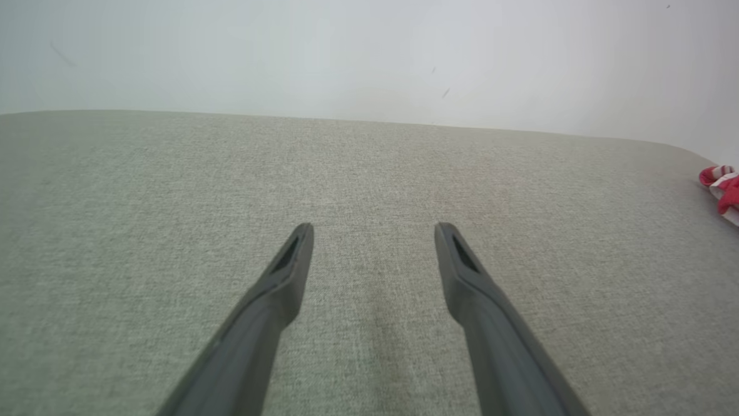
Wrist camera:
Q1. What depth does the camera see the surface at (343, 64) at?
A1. 43.3 cm from the camera.

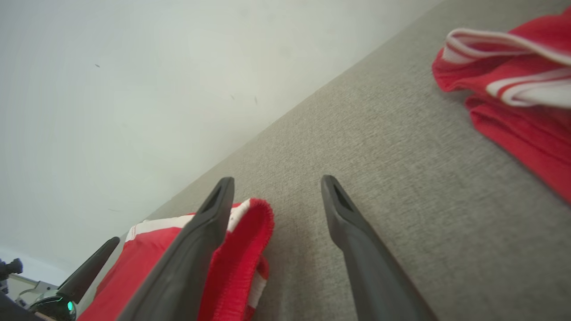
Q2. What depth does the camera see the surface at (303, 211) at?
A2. 13.6 cm from the camera.

